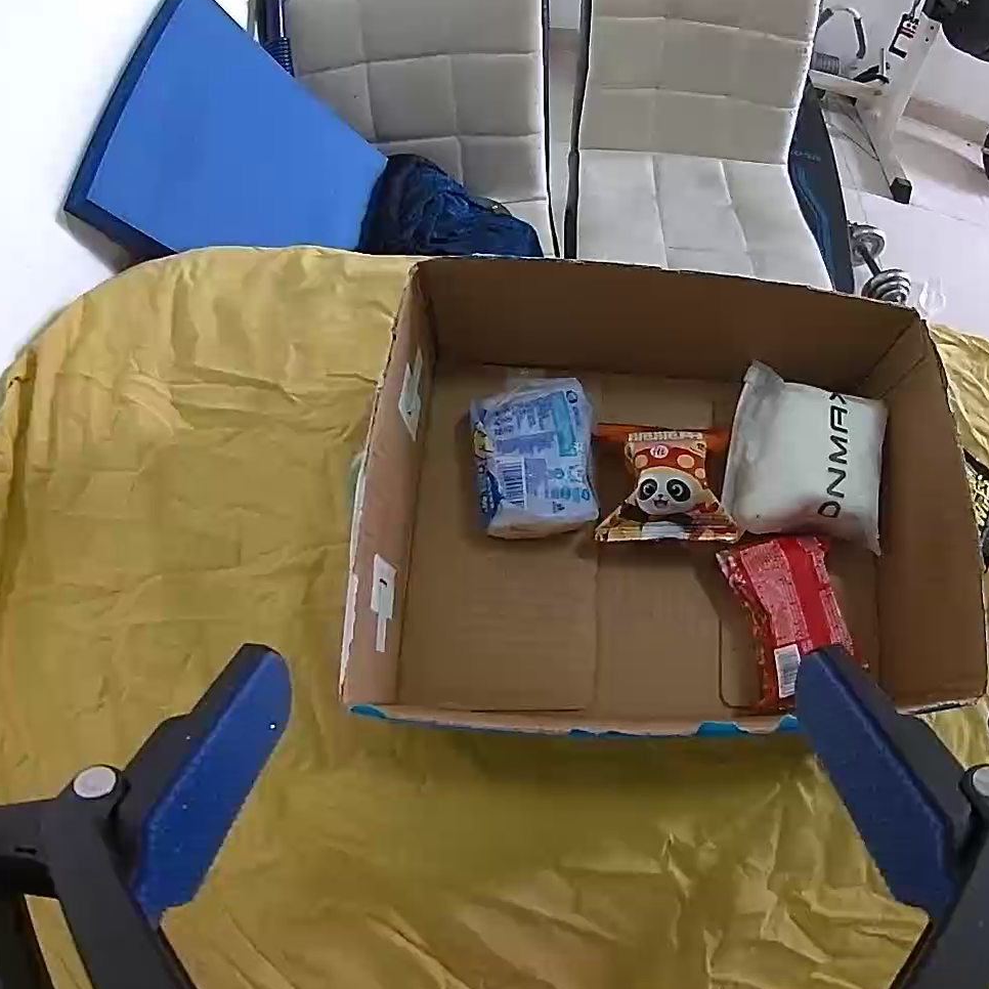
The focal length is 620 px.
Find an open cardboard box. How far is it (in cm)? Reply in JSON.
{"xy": [372, 550], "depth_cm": 30.9}
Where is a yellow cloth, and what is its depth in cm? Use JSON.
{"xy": [177, 427], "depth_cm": 42.5}
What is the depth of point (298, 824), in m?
0.318
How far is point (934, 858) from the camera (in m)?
0.057
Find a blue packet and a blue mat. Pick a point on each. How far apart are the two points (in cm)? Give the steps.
Blue packet: pixel (532, 455), depth ≈ 37.8 cm
Blue mat: pixel (208, 130), depth ≈ 52.8 cm
Gap across the image ≈ 50.2 cm
Depth gap = 52.8 − 37.8 = 15.0 cm
Straight-line distance = √(gap across the image² + depth gap²) = √(50.2² + 15.0²) = 52.4 cm
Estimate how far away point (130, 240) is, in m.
0.493
